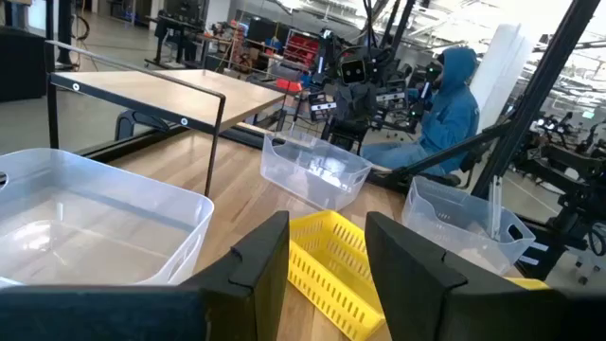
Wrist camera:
**From the jaws, how far left or right is the yellow basket at (347, 294)? Give it in m. Digits only. Count left as positive.**
-0.030

**Work out how much the end effector should move sideways and vertically to point at the white basket at (101, 226). Give it in m. Digits only. Positive means left and down.**
(+0.247, +0.123)

**Suppose you drive the end effector forward by 0.1 m. Would you still come up short of the white basket at (101, 226)?**
Yep.

**How far is it, along the gripper's heading, from the fingertips to the yellow basket at (347, 294)? Give it in m. Digits only.**
0.138

